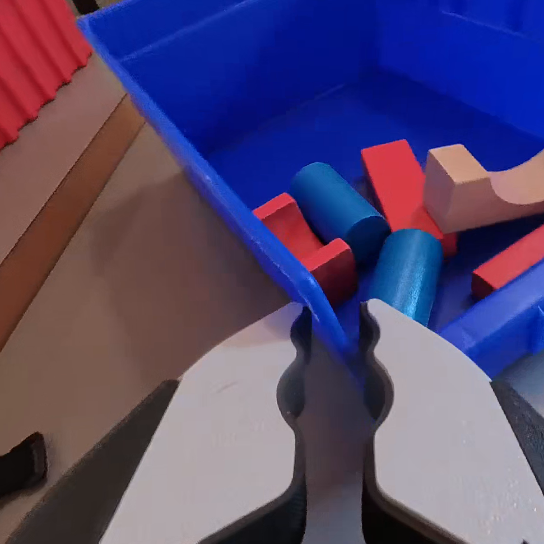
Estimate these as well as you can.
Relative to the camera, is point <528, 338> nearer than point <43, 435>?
yes
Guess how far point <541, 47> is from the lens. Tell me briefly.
Close to 9.6 inches.
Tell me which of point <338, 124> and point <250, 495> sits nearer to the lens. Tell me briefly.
Point <250, 495>, it seems.
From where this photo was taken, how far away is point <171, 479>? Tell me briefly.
Maybe 2.8 inches.
